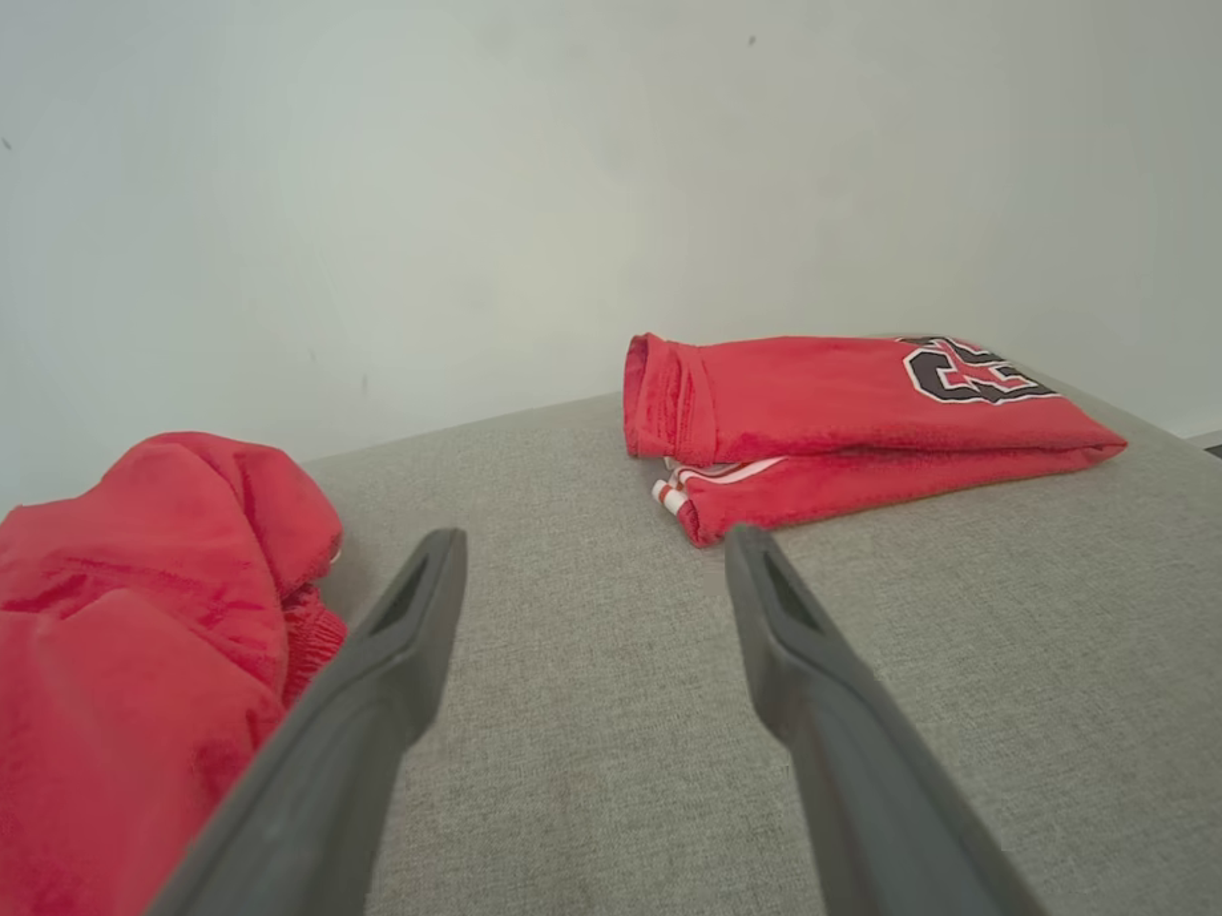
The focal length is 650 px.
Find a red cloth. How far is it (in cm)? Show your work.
Location: (846, 423)
Opposite edges: (626, 439), (1125, 444)
Size in the image = √((1125 - 626)² + (444 - 439)²) = 499 px
Real size ≈ 22.6 cm
Distance from the camera = focal length × real size / size in the image = 650 × 22.6 / 499 = 29.4 cm
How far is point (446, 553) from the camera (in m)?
0.102
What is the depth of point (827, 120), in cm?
54.8
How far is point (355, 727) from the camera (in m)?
0.072
